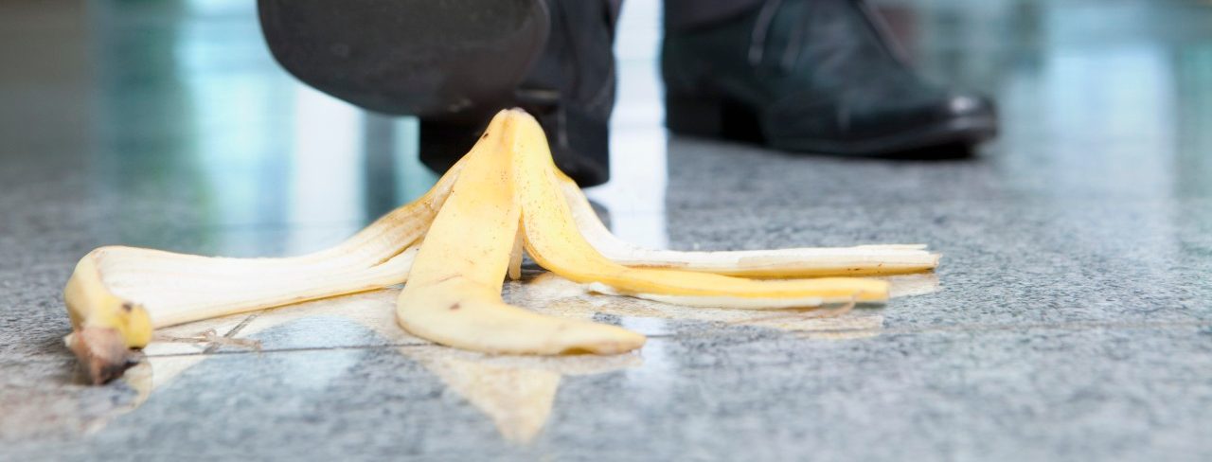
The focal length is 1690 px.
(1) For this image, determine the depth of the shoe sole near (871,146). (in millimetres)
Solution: Roughly 1100 millimetres.
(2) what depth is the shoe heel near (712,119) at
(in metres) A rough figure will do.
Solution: That's 1.27 metres.
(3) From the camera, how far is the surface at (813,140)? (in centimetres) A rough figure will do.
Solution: 113 centimetres or so.
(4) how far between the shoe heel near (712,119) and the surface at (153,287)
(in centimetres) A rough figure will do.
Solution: It's about 67 centimetres.
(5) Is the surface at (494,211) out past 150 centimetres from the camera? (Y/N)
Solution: N
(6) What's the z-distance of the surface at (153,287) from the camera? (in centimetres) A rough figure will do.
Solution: It's roughly 66 centimetres from the lens.
